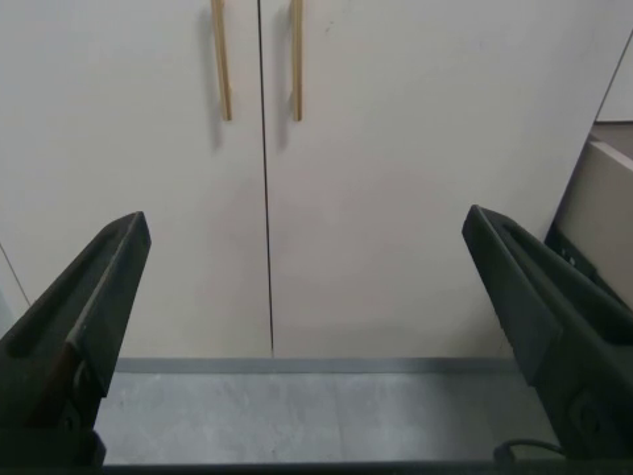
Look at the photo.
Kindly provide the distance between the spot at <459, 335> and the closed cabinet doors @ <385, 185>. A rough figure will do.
348 millimetres
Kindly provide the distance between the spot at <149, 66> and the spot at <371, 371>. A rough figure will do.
717 millimetres
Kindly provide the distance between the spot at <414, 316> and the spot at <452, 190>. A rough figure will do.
243 millimetres
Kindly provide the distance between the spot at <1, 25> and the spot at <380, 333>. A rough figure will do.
684 millimetres
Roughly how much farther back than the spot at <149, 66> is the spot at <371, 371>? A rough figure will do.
444 millimetres
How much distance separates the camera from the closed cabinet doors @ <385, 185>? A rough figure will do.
585 millimetres
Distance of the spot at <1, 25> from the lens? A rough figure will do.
429 millimetres
